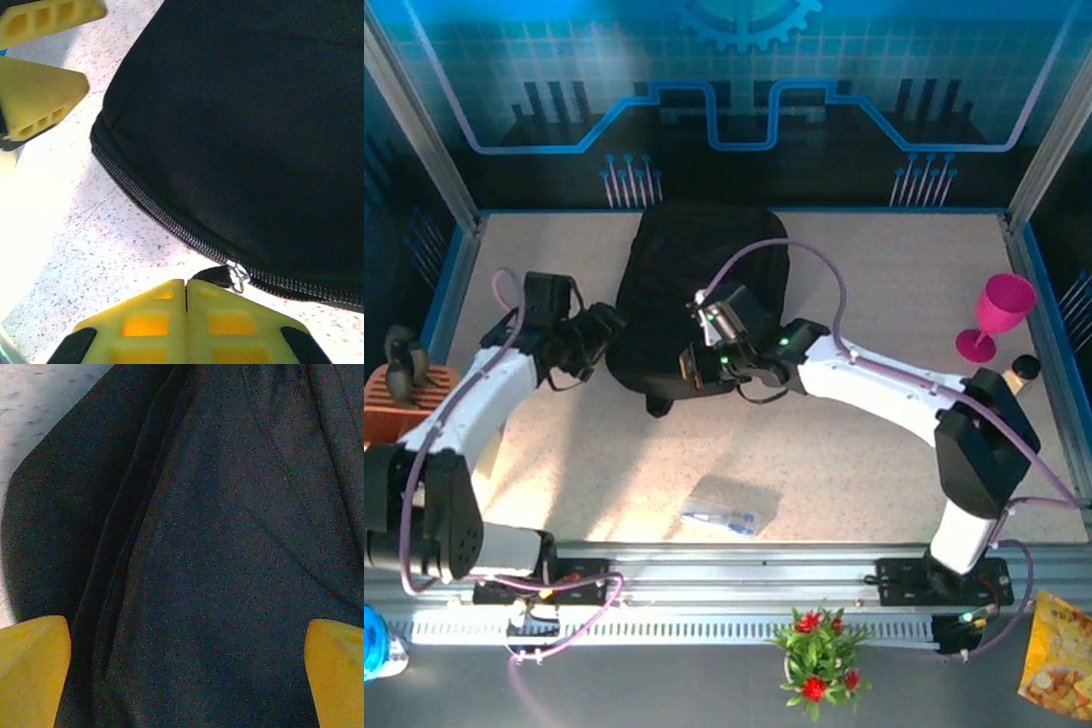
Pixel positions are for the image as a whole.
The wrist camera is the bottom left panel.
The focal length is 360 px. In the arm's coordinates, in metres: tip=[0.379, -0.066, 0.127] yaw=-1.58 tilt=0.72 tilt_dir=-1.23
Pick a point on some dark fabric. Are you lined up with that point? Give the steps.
Dark fabric: at (256, 515)
Going straight down, the gripper lands at: (55, 540)
Error right in the picture ≈ 0.103 m
Error up in the picture ≈ 0.001 m
Picture right, in the arm's axes = (cos(yaw), sin(yaw)) = (cos(-1.58), sin(-1.58)) = (-0.009, -1.000)
Picture up, in the arm's axes = (-sin(yaw), cos(yaw)) = (1.000, -0.009)
Move = error right * picture right + error up * picture up = 0.103 * (-0.009, -1.000) + 0.001 * (1.000, -0.009) = (0.000, -0.103) m
New position = tip + move = (0.379, -0.066) + (0.000, -0.103) = (0.379, -0.169) m
Distance to move = sqrt(0.000^2 + (-0.103)^2) = 0.103 m
Lined up (within 0.02 m)? 0.103 >= 0.02, so no
